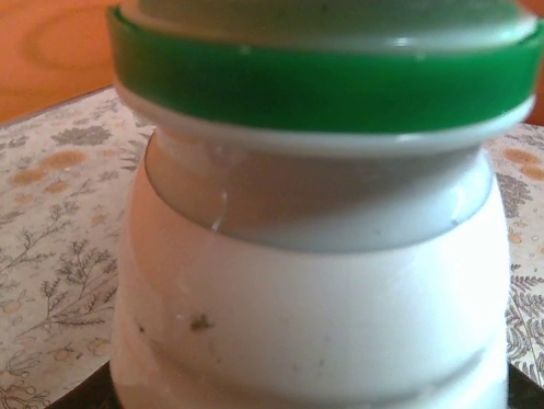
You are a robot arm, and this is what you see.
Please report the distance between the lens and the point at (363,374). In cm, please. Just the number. 4.5
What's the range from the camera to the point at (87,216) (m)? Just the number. 0.346
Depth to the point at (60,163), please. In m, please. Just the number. 0.420
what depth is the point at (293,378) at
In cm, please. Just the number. 4.5
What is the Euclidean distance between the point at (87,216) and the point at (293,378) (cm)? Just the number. 33.6
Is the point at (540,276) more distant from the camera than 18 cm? yes
